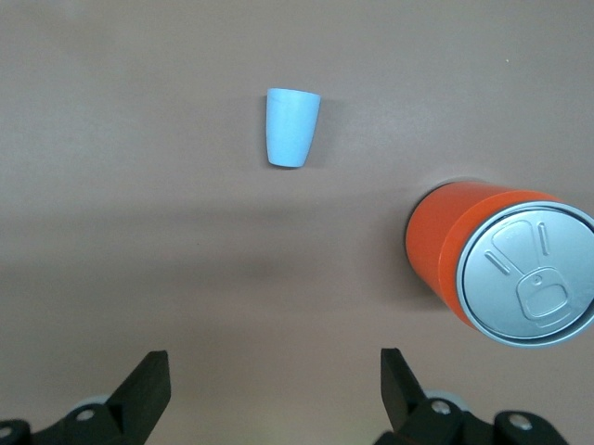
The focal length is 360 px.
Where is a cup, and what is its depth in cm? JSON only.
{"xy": [291, 108], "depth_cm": 49.9}
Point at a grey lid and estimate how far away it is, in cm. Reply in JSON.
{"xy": [524, 278], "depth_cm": 38.4}
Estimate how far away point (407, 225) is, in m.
0.586
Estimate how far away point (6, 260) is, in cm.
63.8
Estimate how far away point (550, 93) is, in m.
0.536
